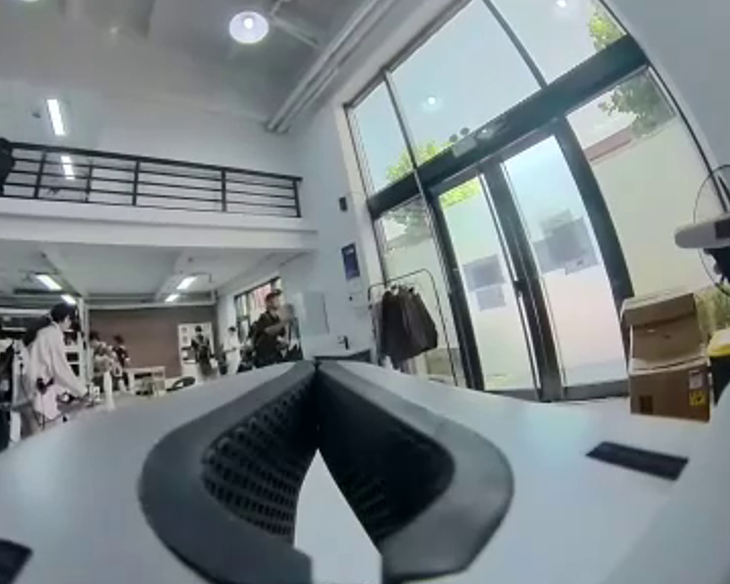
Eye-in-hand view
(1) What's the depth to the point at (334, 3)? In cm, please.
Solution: 321 cm.
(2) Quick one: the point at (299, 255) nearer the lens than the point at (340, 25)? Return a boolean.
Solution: False
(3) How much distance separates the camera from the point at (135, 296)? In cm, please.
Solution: 561 cm.
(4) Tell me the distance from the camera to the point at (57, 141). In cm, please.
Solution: 369 cm.
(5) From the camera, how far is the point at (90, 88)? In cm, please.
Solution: 268 cm.
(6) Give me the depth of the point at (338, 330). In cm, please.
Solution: 453 cm.
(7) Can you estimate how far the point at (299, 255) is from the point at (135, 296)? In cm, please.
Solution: 391 cm.
